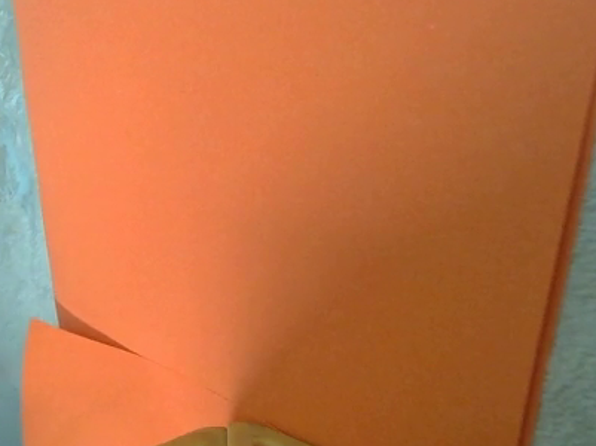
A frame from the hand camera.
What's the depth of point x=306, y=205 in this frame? 7.1 cm
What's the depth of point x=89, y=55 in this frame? 9.4 cm
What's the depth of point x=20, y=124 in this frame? 12.0 cm
